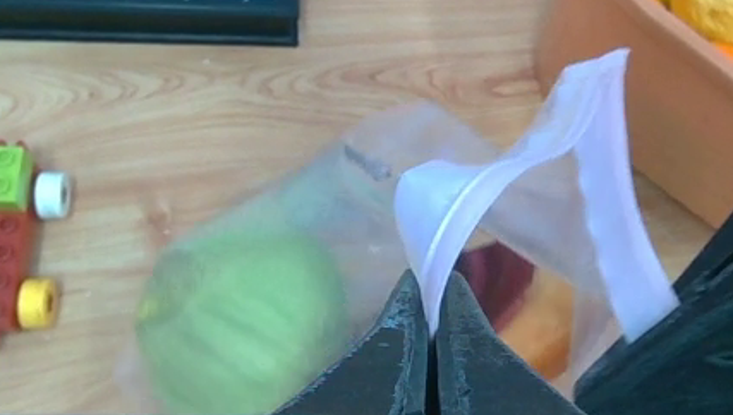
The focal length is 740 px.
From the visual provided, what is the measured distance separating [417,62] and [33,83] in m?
0.25

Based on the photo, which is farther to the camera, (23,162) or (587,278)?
(23,162)

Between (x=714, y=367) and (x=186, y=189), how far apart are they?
1.207 feet

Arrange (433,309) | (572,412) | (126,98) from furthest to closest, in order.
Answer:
(126,98) > (433,309) > (572,412)

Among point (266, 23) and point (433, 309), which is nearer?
point (433, 309)

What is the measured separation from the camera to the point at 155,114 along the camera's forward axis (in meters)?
0.49

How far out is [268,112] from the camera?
0.49m

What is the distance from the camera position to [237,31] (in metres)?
0.50

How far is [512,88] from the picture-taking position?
522 mm

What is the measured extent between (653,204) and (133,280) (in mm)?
343

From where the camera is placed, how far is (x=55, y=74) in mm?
487

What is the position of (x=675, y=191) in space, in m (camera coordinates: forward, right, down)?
(0.469, 0.203, -0.011)

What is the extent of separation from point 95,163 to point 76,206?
2.9cm

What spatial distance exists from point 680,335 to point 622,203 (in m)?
0.03

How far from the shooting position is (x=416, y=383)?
0.09m

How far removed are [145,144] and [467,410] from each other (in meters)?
0.43

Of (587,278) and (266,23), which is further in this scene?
(266,23)

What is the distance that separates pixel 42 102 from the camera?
18.93 inches

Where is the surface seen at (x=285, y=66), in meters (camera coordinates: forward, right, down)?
(0.508, -0.053, -0.096)

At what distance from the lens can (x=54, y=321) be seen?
43.9 centimetres

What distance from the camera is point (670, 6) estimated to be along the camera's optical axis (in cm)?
45.9

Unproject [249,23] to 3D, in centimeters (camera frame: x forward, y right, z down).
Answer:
(49.0, -7.5, -12.0)

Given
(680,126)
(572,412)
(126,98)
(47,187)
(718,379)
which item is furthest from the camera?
(126,98)
